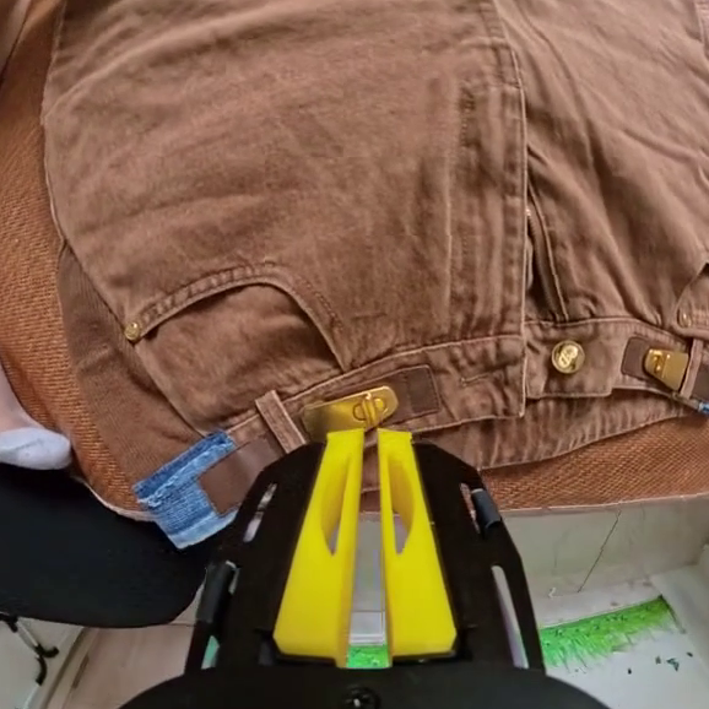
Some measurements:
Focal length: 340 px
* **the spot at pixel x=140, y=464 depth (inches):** 10.5
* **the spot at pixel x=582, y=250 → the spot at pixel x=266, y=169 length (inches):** 9.9
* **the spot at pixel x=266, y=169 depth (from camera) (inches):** 9.6
